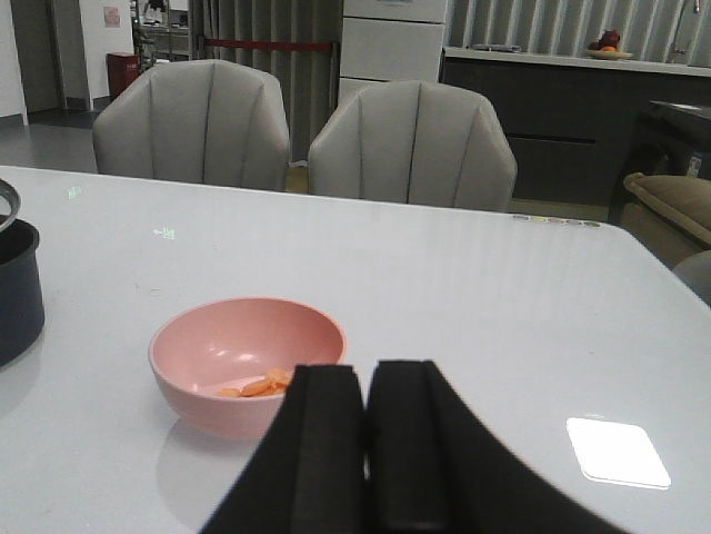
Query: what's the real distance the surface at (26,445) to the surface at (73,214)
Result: Somewhere around 48.5 cm.
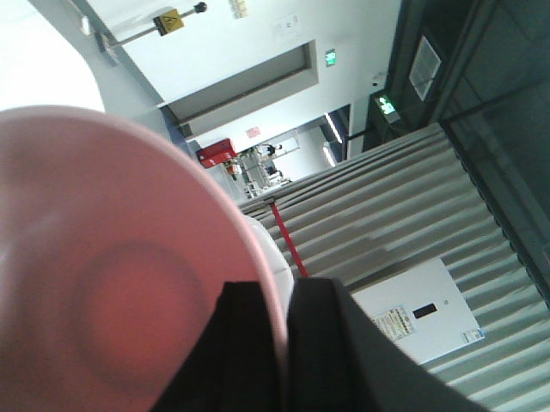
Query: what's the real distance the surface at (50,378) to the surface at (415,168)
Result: Somewhere around 366.9 cm.
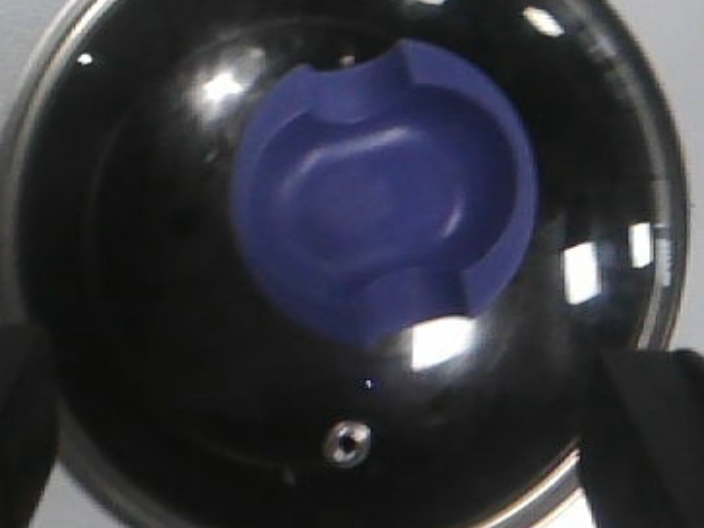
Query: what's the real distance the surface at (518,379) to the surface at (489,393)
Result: Somewhere around 0.8 cm.
